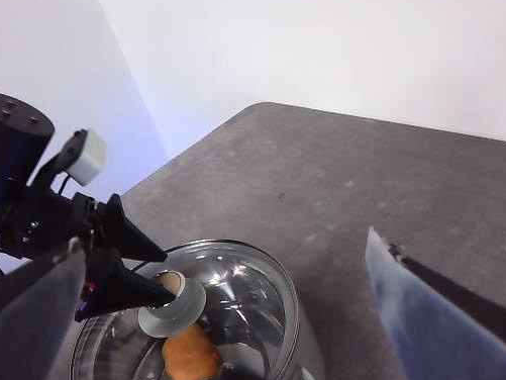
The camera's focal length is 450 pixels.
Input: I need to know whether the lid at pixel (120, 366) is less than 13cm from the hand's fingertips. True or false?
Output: true
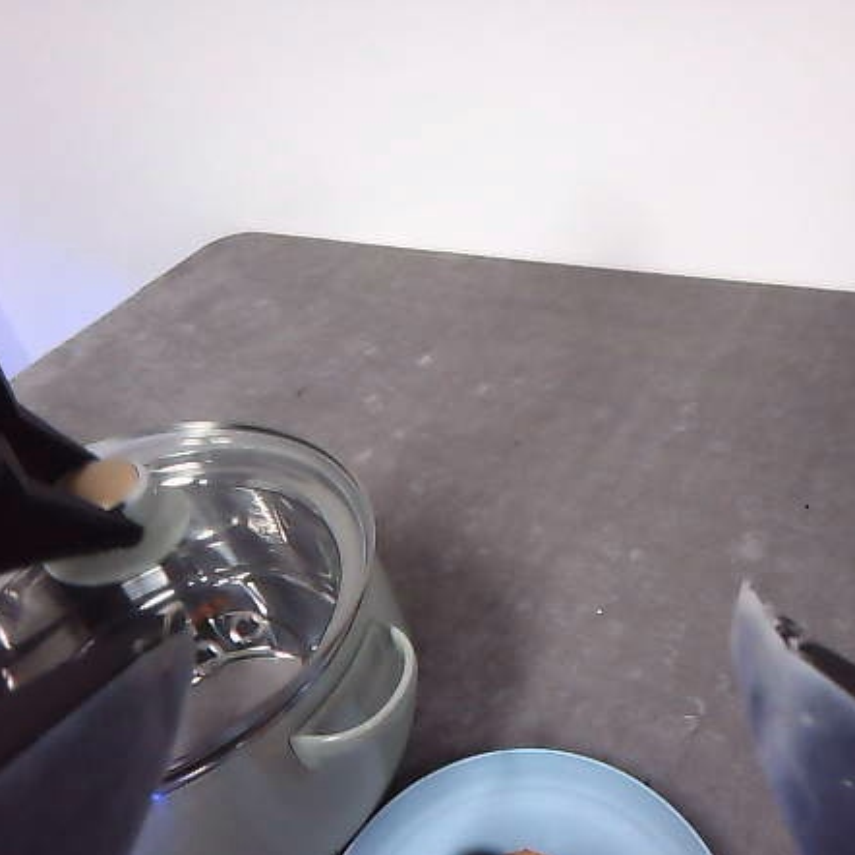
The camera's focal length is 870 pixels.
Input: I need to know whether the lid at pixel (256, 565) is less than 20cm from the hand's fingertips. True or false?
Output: false
